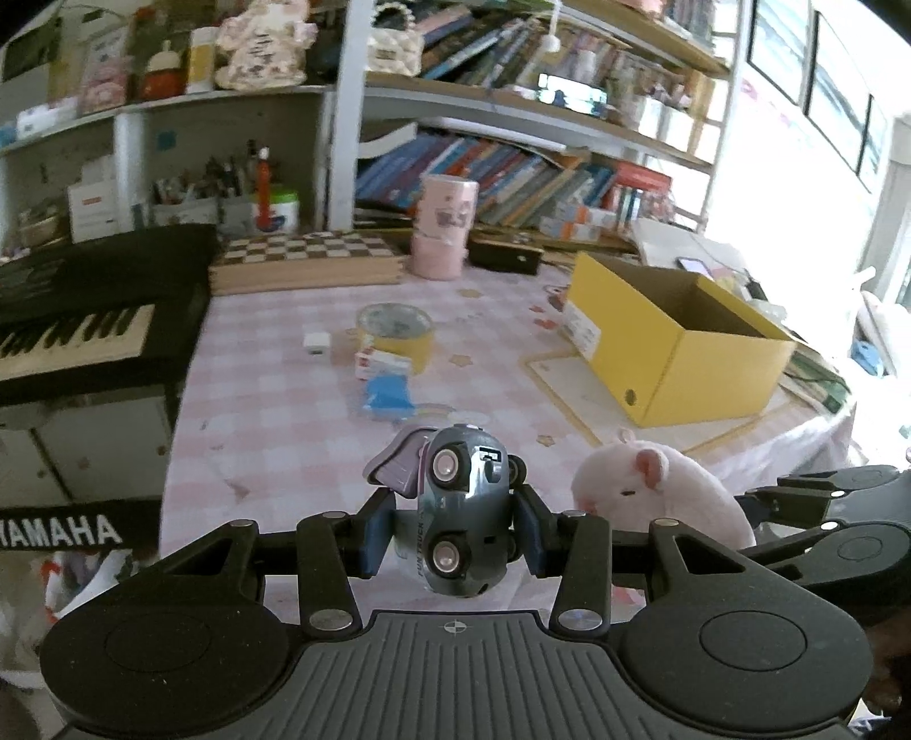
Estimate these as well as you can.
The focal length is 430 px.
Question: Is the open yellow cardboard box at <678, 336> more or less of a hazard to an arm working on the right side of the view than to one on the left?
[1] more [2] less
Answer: 1

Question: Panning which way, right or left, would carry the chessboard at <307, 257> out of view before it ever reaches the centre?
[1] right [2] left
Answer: 1

